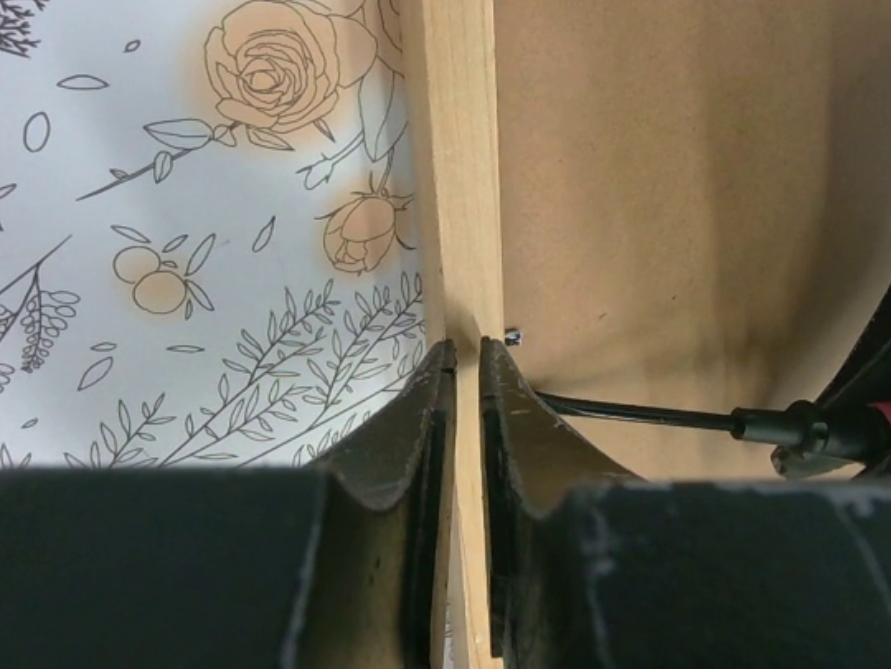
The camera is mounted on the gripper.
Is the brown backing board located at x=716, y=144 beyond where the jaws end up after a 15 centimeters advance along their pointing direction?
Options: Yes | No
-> No
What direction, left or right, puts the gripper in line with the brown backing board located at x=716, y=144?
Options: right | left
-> right
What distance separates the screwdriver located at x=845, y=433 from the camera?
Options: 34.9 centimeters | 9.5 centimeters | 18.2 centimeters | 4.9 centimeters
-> 18.2 centimeters
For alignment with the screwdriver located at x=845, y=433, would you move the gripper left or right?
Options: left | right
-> right
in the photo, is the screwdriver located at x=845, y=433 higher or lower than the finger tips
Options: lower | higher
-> lower
